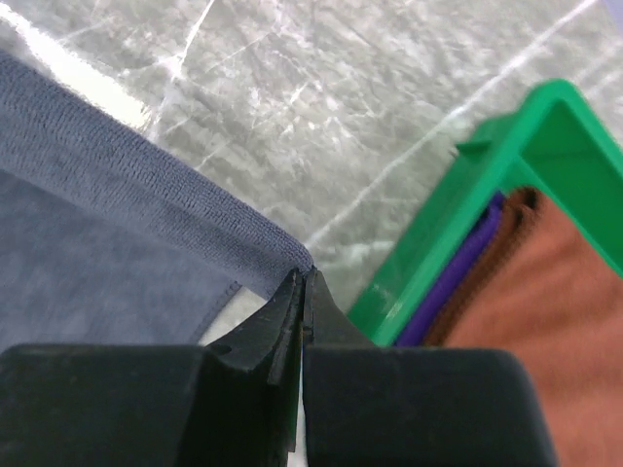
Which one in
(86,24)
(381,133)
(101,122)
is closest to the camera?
(101,122)

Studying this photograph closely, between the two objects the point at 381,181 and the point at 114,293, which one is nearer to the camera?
the point at 114,293

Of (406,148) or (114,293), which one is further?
(406,148)

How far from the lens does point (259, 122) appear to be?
8.78 inches

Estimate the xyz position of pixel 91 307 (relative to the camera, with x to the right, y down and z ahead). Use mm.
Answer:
(-121, 40, 201)

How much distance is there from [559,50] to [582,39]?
25 millimetres

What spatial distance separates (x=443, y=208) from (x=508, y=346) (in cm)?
9.1

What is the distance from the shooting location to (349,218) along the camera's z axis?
25.0 cm

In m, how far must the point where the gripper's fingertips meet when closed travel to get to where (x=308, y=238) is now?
0.095

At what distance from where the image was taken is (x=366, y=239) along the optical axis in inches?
10.09

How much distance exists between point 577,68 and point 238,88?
263 millimetres

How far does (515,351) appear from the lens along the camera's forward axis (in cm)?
22.9

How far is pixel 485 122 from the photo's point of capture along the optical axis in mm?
263

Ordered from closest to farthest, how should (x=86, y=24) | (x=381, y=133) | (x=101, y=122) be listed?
(x=101, y=122) → (x=86, y=24) → (x=381, y=133)

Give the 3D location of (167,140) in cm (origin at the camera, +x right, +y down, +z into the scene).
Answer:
(-8.3, -5.0, 20.8)

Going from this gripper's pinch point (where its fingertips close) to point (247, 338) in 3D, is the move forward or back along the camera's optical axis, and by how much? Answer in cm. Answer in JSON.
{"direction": "back", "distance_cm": 6.7}

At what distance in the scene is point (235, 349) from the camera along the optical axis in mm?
74

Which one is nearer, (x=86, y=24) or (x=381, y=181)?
(x=86, y=24)

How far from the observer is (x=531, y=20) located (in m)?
0.274

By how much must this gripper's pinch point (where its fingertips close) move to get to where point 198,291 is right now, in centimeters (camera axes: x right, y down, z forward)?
(-6.2, 1.5, 6.4)

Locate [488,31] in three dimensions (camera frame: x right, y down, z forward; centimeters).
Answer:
(11.8, -14.0, 26.4)

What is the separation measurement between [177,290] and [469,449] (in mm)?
202

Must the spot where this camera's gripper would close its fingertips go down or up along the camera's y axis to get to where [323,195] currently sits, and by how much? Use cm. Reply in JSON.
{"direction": "up", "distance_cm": 4.2}

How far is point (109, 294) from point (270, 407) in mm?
183

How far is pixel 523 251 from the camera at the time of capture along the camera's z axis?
0.211 m

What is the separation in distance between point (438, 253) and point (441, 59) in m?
0.139

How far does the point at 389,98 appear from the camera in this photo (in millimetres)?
247
